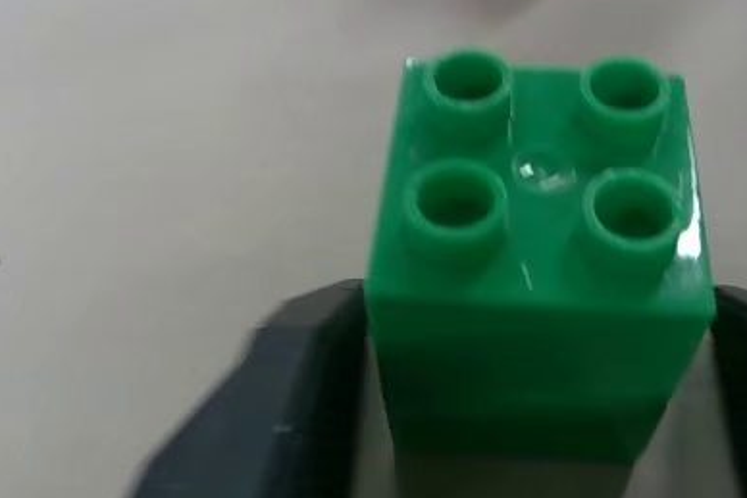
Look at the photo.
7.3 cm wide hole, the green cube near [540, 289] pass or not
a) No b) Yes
b)
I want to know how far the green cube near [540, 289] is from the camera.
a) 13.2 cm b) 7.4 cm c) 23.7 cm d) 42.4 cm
b)
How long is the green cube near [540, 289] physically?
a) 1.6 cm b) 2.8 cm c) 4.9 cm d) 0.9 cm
c)
